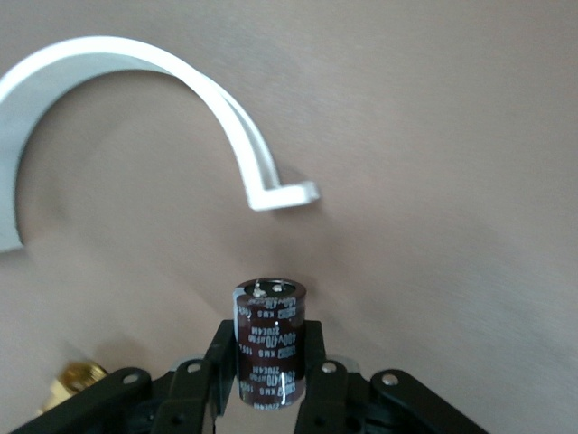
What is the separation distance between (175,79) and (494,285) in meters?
0.184

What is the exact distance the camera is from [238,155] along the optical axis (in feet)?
0.485

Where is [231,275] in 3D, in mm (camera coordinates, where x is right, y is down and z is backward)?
(-32, 28, -183)

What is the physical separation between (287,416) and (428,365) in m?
0.080

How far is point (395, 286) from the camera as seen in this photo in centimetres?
17.1

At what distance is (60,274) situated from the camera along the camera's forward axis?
20.0 centimetres

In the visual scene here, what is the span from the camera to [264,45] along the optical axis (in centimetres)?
16.5

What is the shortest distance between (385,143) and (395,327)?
0.090 m

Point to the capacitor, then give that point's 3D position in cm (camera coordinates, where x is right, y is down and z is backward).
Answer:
(270,342), at (-0.8, 4.6, -13.4)

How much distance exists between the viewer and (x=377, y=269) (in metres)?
0.171

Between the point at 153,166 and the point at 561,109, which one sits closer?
the point at 561,109

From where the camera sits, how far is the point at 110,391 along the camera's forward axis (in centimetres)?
10.2

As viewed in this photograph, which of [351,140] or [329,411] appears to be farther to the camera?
[351,140]

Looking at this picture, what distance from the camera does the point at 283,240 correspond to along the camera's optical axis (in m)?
0.177

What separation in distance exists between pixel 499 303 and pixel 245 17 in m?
0.181

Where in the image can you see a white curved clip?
(207, 99)

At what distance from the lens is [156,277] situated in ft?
0.626

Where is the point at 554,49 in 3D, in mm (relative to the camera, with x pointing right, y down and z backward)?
(111, -72, -147)

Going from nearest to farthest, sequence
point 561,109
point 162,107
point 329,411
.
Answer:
point 329,411
point 561,109
point 162,107
